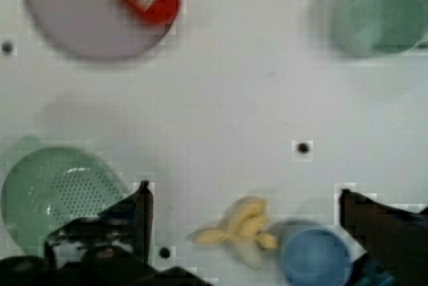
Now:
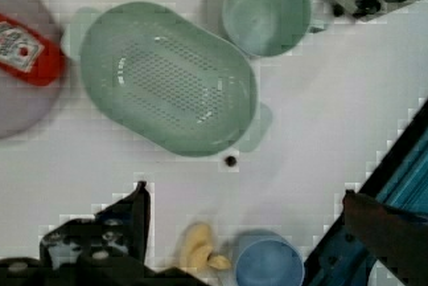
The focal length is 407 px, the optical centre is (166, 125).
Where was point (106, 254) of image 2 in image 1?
on the gripper
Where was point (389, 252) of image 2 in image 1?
on the gripper
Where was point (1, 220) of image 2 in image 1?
out of view
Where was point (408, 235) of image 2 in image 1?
on the gripper
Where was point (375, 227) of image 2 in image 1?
on the gripper
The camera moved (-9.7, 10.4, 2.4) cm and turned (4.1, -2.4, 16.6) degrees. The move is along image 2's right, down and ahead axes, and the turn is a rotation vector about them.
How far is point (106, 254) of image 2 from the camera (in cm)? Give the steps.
Same point in image 1: it moves with the camera, so can't triangulate
Estimated depth ≈ 10.2 cm
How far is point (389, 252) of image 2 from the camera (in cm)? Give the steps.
Same point in image 1: it moves with the camera, so can't triangulate
Estimated depth ≈ 13.8 cm
